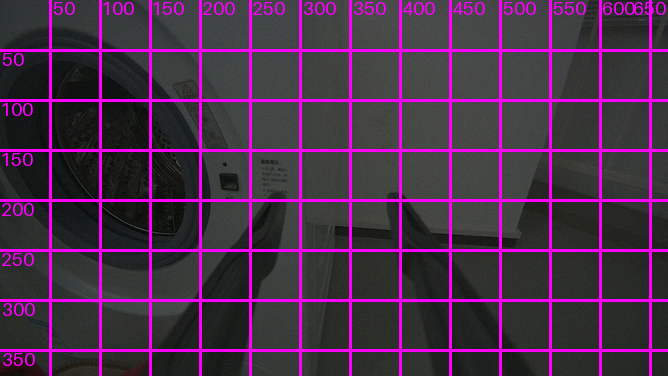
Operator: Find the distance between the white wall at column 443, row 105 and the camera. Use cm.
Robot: 79.4 cm.
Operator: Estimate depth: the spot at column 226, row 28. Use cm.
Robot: I'd estimate 23.1 cm.
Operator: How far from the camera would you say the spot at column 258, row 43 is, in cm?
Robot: 23.3 cm, roughly.
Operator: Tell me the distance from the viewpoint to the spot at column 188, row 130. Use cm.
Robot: 29.6 cm, roughly.
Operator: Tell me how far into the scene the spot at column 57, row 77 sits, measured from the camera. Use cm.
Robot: It's about 35.5 cm away.
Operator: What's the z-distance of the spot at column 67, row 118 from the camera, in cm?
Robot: 44.2 cm.
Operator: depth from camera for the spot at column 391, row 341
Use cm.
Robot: It's roughly 61.4 cm from the lens.
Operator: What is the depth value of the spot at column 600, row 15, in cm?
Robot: Roughly 96.7 cm from the viewpoint.
